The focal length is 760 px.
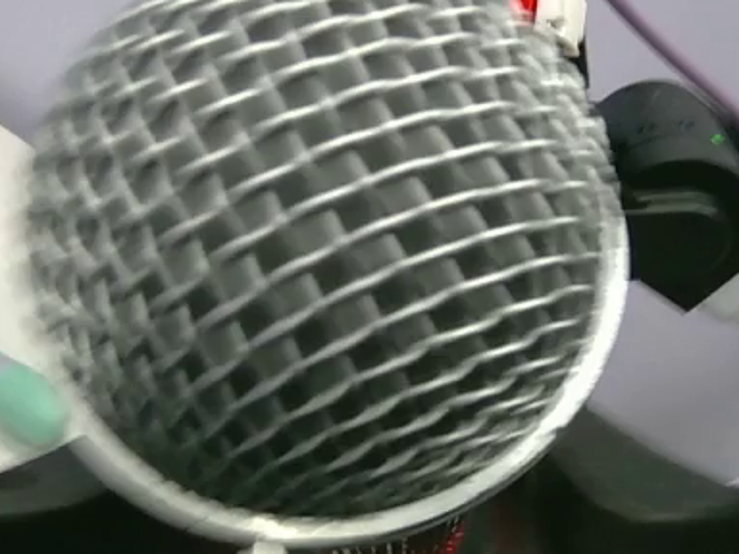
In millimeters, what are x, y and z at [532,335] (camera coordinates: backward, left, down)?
(-77, -17, 6)

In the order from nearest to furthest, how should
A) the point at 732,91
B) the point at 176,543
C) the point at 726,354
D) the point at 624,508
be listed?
the point at 624,508, the point at 176,543, the point at 732,91, the point at 726,354

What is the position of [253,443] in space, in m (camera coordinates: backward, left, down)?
(-0.075, 0.011, 0.016)

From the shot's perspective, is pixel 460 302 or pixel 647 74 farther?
pixel 647 74

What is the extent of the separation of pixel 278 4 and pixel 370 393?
43mm

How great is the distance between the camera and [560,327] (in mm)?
79

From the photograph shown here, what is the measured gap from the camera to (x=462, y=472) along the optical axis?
0.078 meters

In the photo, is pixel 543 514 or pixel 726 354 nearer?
pixel 543 514

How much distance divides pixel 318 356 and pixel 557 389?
2.5 cm

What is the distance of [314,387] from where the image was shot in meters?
0.073

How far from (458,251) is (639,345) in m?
0.712

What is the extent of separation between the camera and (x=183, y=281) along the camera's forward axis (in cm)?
7.5

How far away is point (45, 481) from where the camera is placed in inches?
3.06

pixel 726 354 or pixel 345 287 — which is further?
pixel 726 354

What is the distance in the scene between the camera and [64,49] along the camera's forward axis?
0.765m

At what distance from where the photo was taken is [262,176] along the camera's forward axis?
7.5 centimetres

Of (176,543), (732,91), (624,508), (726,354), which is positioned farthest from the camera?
(726,354)

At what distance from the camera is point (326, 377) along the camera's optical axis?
73 millimetres

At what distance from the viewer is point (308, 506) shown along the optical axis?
7.9cm

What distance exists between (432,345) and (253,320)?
18 mm

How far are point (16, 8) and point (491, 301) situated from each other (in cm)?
81.9

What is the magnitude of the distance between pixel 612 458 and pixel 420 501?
22 millimetres

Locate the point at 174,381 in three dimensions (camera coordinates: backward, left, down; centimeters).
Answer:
(-7.6, 1.9, 1.0)
